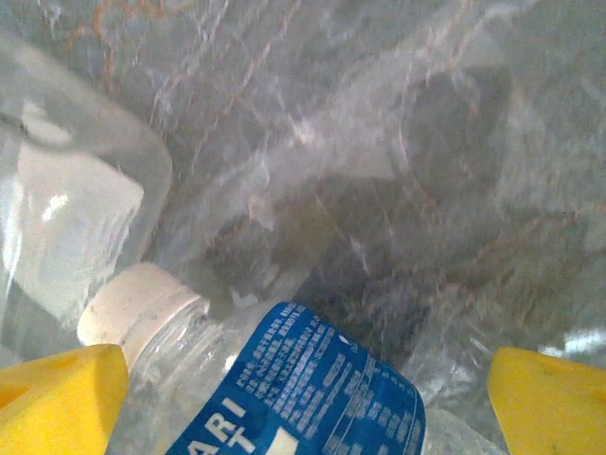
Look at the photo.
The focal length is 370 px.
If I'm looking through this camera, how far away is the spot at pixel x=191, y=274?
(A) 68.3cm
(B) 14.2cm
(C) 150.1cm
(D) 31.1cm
B

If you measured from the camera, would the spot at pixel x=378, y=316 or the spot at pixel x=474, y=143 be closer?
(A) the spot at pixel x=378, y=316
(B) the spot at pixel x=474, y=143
B

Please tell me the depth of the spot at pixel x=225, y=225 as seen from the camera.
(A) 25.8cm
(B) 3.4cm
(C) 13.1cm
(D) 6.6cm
C

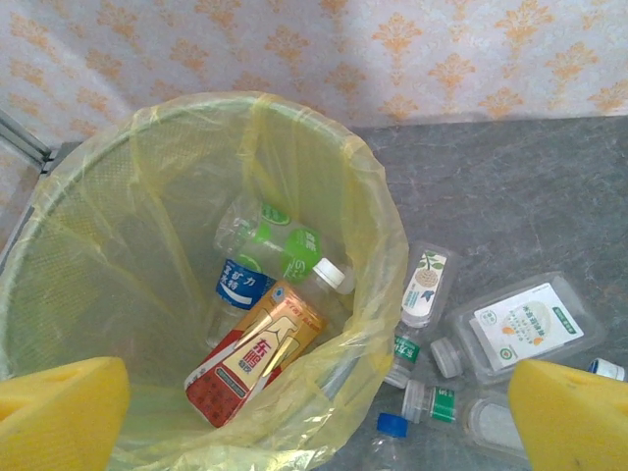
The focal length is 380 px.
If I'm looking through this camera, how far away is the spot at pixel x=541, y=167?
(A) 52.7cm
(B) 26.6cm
A

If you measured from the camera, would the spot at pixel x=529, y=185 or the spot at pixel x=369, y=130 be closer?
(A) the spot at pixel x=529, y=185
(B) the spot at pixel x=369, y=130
A

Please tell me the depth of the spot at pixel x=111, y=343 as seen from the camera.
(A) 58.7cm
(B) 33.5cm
B

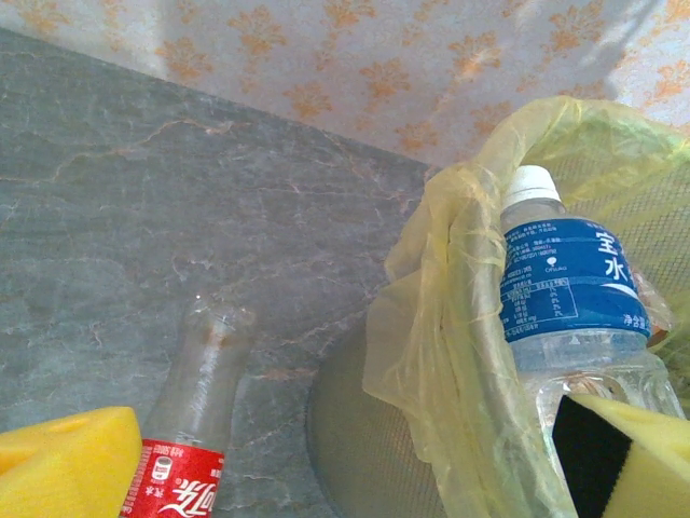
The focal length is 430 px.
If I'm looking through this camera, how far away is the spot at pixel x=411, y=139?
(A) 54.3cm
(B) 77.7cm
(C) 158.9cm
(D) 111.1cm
A

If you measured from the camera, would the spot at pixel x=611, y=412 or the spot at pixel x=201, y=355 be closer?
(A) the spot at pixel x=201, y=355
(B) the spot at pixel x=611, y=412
B

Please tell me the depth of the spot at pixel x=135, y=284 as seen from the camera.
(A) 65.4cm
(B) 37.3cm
B

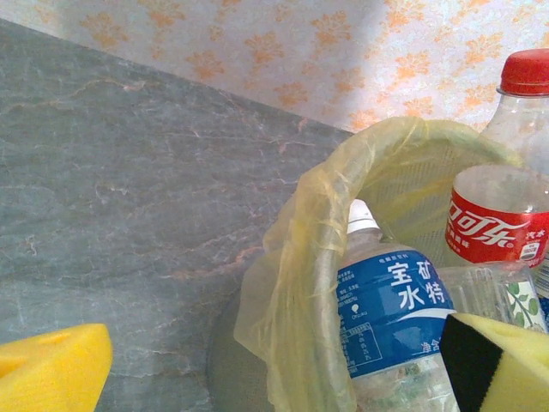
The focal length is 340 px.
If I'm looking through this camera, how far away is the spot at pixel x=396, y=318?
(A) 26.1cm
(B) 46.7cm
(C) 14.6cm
C

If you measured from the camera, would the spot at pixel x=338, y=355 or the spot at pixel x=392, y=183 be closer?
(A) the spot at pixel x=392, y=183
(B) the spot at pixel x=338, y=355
B

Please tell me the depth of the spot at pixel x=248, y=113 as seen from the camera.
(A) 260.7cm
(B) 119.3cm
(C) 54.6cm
C

